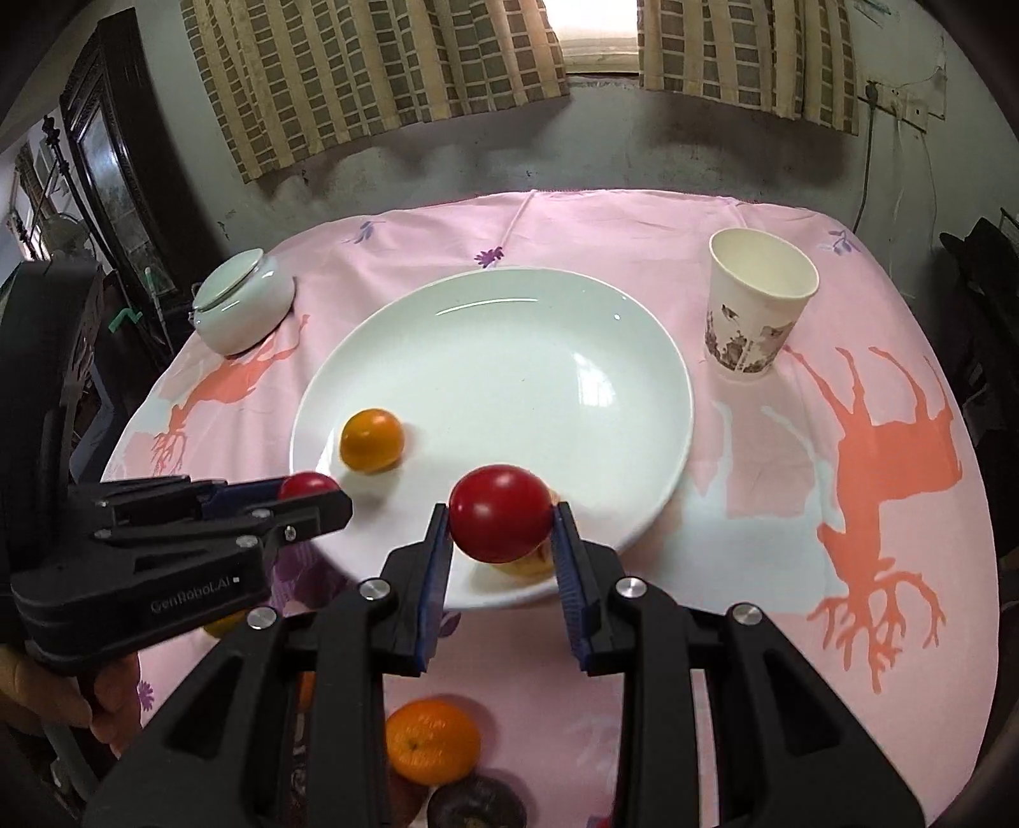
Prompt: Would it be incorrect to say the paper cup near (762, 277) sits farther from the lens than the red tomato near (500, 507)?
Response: No

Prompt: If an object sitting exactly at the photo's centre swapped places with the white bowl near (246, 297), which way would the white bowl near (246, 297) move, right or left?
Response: Right

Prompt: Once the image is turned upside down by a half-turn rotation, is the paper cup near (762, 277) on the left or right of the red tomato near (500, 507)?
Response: Left

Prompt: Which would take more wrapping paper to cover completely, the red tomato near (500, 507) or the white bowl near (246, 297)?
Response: The white bowl

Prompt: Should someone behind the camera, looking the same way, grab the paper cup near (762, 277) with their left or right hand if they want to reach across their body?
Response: Left

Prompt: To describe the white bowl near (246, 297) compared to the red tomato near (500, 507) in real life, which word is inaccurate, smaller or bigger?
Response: Smaller

